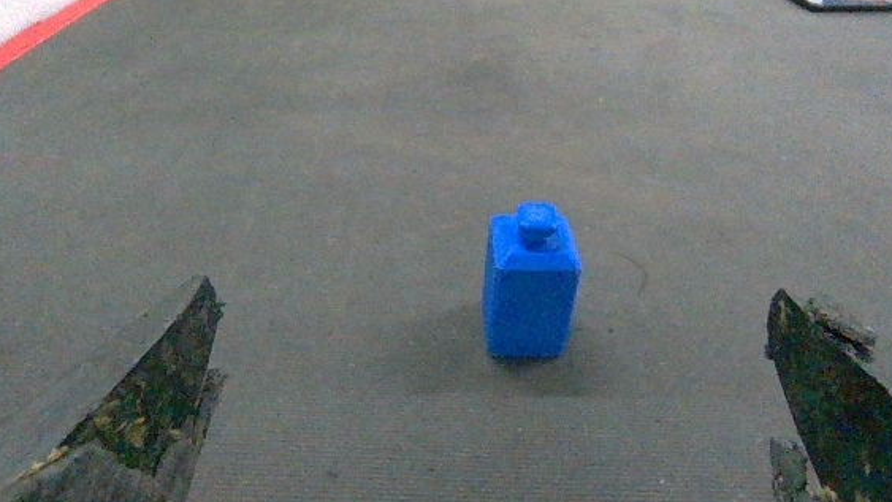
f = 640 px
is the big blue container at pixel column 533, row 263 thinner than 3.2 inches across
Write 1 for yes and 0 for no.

1

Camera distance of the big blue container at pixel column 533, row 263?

~13.1 inches.

